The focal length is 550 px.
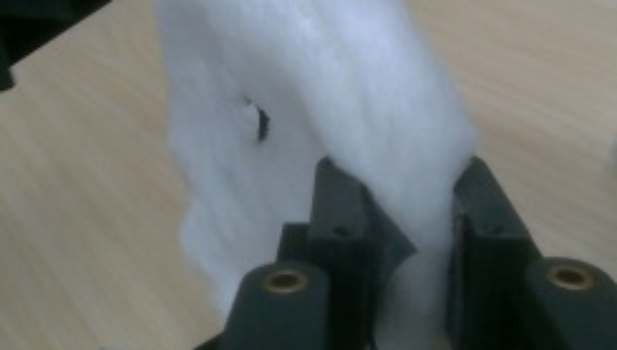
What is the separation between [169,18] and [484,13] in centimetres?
28.5

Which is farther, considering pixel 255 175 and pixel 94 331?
pixel 94 331

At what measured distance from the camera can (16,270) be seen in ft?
1.136

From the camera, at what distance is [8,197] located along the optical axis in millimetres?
388

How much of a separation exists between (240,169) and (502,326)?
0.320ft

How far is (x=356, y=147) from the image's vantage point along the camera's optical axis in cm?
9.0

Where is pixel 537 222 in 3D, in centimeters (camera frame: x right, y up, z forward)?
(11.7, -2.4, 27.3)

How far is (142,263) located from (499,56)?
258mm

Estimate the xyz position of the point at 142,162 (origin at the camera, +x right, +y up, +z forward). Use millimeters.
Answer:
(-111, 9, 377)

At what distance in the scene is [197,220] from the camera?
18.4cm

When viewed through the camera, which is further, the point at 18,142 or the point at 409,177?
the point at 18,142

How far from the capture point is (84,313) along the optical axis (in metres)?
0.314

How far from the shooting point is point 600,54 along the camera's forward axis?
0.331 m

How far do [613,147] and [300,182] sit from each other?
23.6 cm

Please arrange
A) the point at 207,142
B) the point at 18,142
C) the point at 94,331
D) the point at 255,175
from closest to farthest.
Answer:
the point at 255,175 → the point at 207,142 → the point at 94,331 → the point at 18,142

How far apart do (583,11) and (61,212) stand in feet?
1.226

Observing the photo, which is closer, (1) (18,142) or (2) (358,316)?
(2) (358,316)

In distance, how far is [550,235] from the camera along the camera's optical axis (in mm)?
267

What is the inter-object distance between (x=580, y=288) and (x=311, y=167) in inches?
2.44

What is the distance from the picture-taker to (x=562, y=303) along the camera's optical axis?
63mm

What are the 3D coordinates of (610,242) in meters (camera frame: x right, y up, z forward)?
(0.147, -0.033, 0.257)

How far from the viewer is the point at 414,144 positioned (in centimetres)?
8.9

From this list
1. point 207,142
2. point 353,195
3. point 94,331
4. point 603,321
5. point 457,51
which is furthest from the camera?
point 457,51
